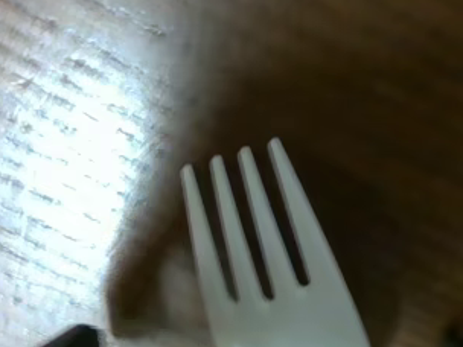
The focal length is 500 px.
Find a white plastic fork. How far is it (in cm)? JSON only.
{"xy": [290, 338], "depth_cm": 8.9}
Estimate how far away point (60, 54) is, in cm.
7.9
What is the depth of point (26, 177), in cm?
9.0
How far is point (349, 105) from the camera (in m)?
0.078
